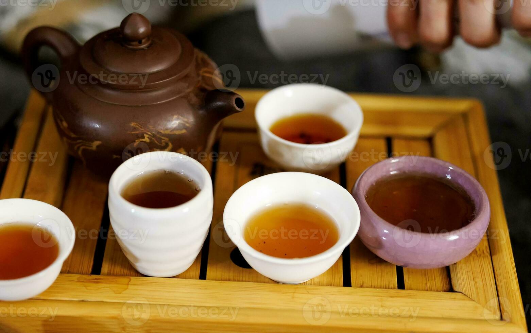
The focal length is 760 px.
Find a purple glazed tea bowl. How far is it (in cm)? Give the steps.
Pixel: (409, 230)
Edge pixels: (359, 208), (486, 228)
Span in the image = √((486 - 359)² + (228 - 208)²) = 129 px
Physical span ≈ 6.6 cm
Depth = focal length · physical span / span in the image = 760 · 6.6 / 129 = 38.9 cm
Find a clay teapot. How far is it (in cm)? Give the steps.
Pixel: (130, 93)
Edge pixels: (26, 72), (241, 110)
Span in the image = √((241 - 26)² + (110 - 72)²) = 218 px
Physical span ≈ 11.9 cm
Depth = focal length · physical span / span in the image = 760 · 11.9 / 218 = 41.5 cm
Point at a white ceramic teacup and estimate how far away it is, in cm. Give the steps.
Pixel: (293, 194)
Edge pixels: (223, 221), (359, 220)
Span in the image = √((359 - 223)² + (221 - 220)²) = 136 px
Physical span ≈ 7.2 cm
Depth = focal length · physical span / span in the image = 760 · 7.2 / 136 = 40.2 cm
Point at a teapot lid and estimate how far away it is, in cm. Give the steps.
Pixel: (137, 55)
Edge pixels: (80, 56), (193, 54)
Span in the image = √((193 - 80)² + (56 - 54)²) = 113 px
Physical span ≈ 6.1 cm
Depth = focal length · physical span / span in the image = 760 · 6.1 / 113 = 41.0 cm
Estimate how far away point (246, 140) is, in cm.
48.6
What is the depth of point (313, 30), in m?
0.545
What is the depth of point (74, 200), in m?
0.442
